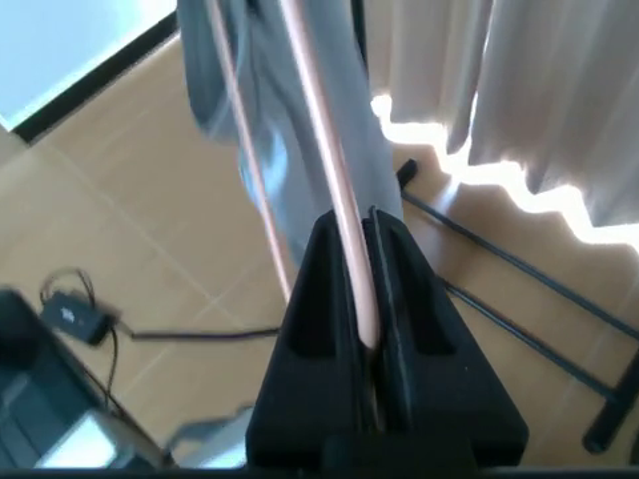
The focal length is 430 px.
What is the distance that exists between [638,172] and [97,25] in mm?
1920

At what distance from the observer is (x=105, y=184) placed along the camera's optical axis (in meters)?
1.42

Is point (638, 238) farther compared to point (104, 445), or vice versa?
point (638, 238)

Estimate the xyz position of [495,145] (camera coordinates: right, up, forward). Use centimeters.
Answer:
(46.1, 24.5, 111.9)

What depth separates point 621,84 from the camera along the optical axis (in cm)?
80.4

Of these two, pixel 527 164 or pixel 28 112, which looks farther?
pixel 28 112

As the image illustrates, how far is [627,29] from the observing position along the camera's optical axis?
0.71 meters

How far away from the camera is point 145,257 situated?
50.00 inches

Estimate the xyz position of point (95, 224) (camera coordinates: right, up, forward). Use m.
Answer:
(-0.696, 0.048, 1.358)

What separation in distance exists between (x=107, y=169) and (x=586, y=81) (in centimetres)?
136.9

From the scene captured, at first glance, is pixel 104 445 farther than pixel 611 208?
No

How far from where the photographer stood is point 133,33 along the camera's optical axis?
1780mm

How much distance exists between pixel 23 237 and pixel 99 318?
47.6 cm

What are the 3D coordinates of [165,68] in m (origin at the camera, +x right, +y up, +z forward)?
(-0.562, 0.629, 1.599)

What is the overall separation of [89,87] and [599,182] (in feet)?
5.70

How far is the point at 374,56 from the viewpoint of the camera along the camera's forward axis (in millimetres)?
1136

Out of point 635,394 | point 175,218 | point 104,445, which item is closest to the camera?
point 104,445

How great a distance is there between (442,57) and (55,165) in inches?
51.55

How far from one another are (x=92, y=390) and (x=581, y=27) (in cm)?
92.3

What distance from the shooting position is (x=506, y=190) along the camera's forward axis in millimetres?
1128

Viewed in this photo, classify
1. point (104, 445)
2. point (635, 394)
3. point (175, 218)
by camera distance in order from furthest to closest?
point (175, 218) → point (635, 394) → point (104, 445)

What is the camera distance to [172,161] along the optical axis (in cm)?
139.8

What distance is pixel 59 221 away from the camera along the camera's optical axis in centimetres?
139.4
